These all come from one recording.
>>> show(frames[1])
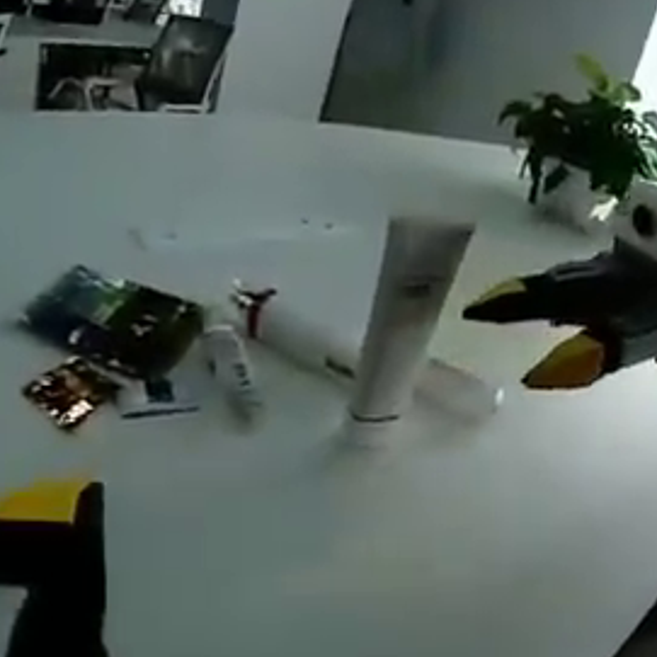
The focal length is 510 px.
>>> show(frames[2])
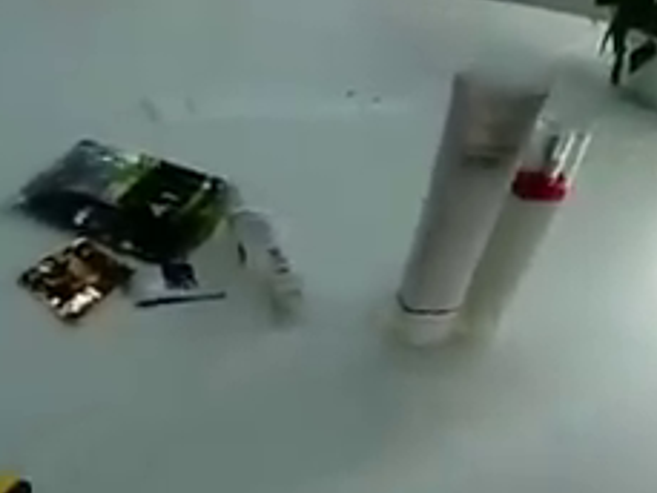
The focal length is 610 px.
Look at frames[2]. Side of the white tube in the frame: right.
